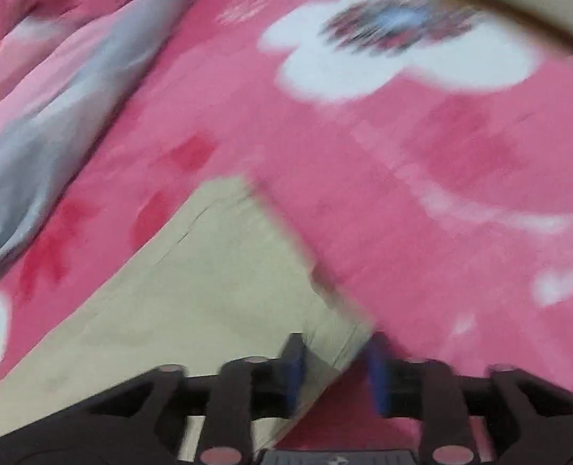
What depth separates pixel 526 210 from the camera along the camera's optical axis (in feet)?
0.523

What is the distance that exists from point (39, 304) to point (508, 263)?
0.336 metres

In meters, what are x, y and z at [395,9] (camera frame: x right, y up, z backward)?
(0.085, 0.189, -0.290)

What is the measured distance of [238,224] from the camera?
203 millimetres

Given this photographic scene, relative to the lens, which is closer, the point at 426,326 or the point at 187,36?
the point at 426,326

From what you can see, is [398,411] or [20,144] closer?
[398,411]

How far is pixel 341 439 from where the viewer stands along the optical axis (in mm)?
144

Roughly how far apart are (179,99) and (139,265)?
0.179 metres

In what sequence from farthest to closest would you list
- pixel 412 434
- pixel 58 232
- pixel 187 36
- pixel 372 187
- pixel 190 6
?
1. pixel 190 6
2. pixel 187 36
3. pixel 58 232
4. pixel 372 187
5. pixel 412 434

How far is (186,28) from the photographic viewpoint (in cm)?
46.0

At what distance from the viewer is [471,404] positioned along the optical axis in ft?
0.254

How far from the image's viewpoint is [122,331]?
0.199 metres

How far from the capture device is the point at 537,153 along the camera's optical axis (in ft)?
0.562

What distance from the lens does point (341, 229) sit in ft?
0.648

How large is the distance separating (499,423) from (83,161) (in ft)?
1.367

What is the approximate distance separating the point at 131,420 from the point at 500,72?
0.837 ft

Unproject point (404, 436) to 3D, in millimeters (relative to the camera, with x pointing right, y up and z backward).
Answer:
(44, -79, -135)

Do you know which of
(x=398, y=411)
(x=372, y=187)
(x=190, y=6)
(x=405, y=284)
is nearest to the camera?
(x=398, y=411)

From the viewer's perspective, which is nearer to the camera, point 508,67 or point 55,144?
point 508,67

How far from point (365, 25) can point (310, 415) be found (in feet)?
0.927

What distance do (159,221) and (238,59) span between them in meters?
0.169

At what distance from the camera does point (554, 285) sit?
0.137 metres

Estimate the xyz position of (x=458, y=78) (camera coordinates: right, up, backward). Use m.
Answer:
(0.104, 0.097, -0.219)
